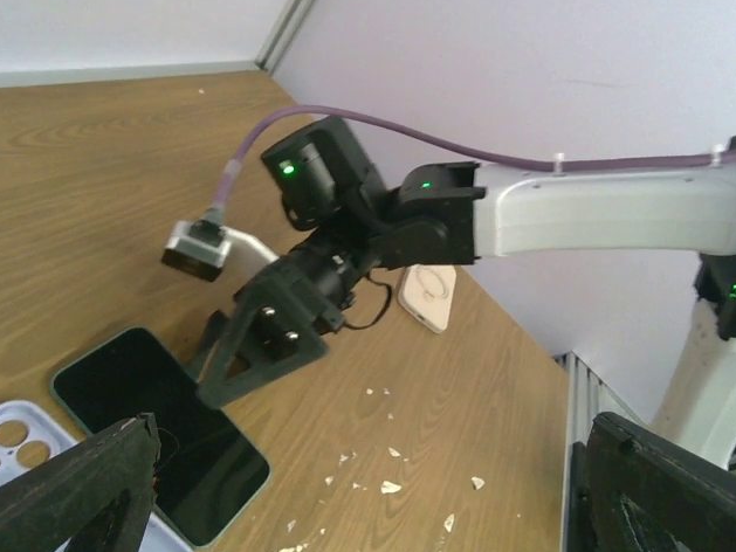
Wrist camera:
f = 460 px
Determine whether pixel [661, 39] is positioned at a distance of less than 200 mm from the camera. Return a boolean. -> false
Determine whether pixel [27, 448] is positioned at a distance of less than 150 mm from the camera. Return a boolean. -> false
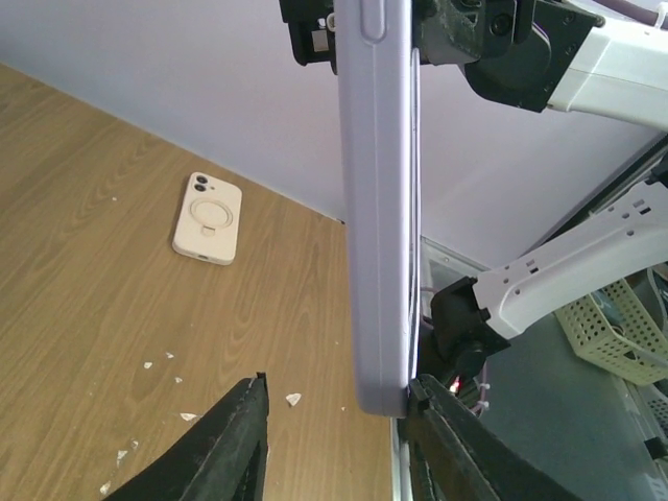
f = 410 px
Determine whether pixel [385, 132] is positioned at a distance of less than 130 mm from the camera. Return a boolean. -> true
Determine whether pixel [495, 193] is positioned at a distance of less than 2000 mm from the camera. Return a boolean. -> true
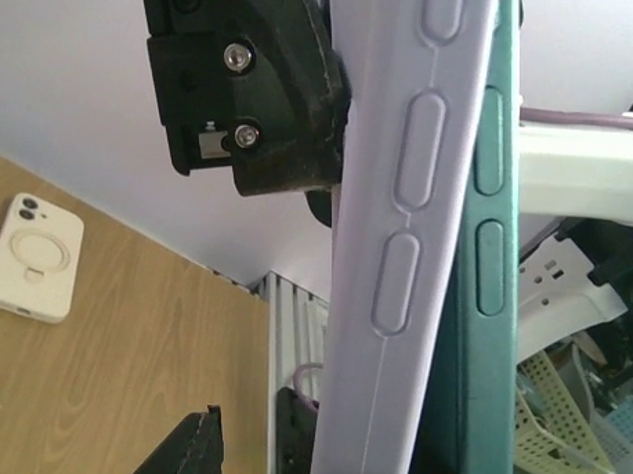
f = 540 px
Determine whether pixel [75, 111] is positioned at a distance of less than 1000 mm from the camera. Return a boolean. -> true
Determine whether pixel [449, 295] is positioned at a distance of less than 30 mm from the camera. Return a boolean. -> false
